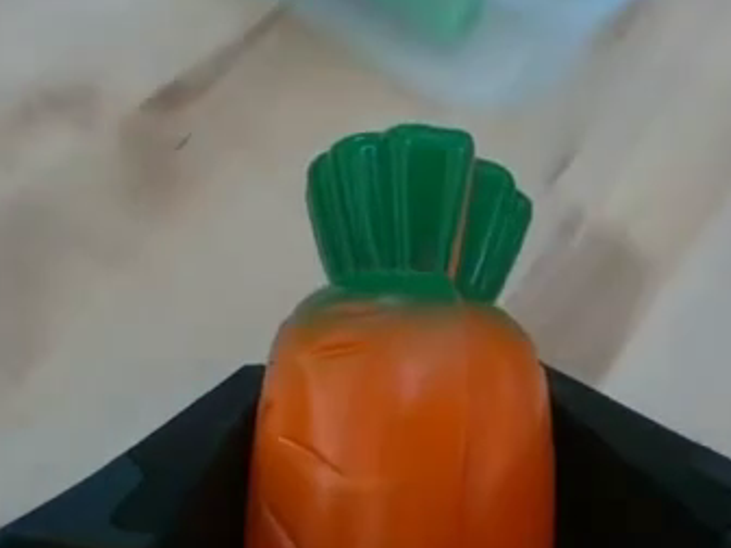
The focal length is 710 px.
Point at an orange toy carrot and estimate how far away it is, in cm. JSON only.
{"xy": [403, 462], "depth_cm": 7.2}
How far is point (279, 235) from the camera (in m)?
0.17
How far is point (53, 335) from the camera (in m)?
0.15
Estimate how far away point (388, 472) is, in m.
0.07
